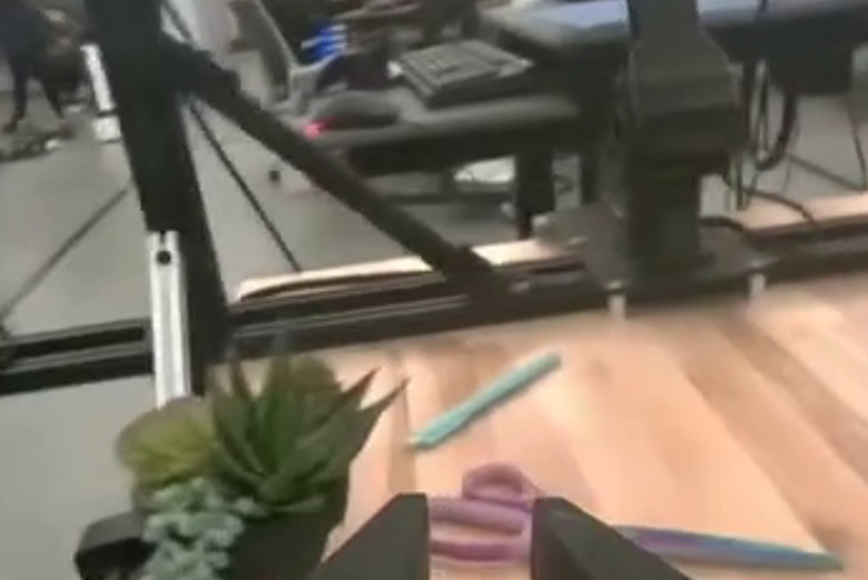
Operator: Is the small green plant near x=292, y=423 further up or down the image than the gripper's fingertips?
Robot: up
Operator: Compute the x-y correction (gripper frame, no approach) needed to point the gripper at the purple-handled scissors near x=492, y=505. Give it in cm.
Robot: right 3.3 and down 14.5
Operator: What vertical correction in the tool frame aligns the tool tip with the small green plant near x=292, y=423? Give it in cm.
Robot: down 8.1
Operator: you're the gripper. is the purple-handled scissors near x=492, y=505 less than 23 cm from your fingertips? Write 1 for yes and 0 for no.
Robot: 0
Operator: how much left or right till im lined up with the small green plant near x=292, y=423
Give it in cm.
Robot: left 5.9
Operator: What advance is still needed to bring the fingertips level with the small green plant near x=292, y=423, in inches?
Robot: 8.8
